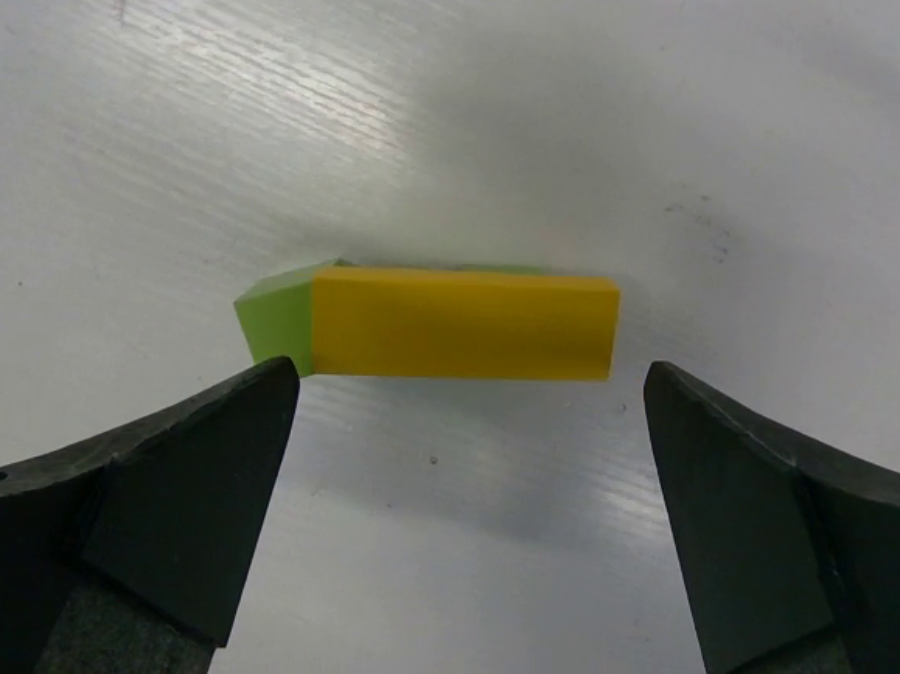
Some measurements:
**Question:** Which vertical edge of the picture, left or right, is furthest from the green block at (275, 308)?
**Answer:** Right

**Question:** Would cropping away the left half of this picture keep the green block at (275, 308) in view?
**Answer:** No

